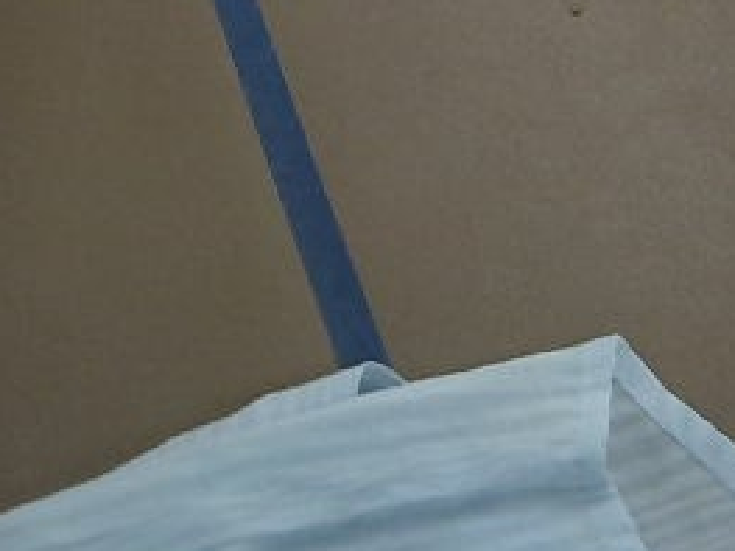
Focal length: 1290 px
| pixel 437,172 observed depth | 28.4 centimetres |
| sensor-to-pixel 663,507 distance | 24.5 centimetres |
| pixel 152,482 distance from viewpoint | 26.0 centimetres |
| farthest of pixel 99,244 and pixel 512,513 | Pixel 99,244 |
